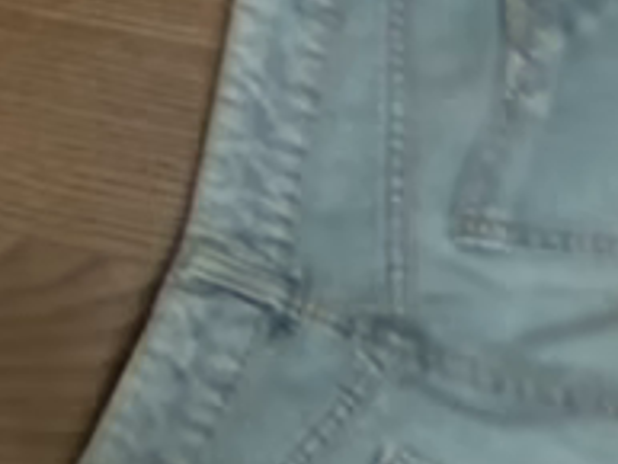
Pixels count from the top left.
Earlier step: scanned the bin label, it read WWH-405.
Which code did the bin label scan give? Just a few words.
WWH-405
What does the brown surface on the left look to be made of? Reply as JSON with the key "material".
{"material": "wood or wood-look laminate"}
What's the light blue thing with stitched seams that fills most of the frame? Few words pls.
a denim garment
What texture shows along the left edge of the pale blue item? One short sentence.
It has a puckered, faded ridge with uneven light and dark patches.
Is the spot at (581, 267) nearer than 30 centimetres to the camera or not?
no
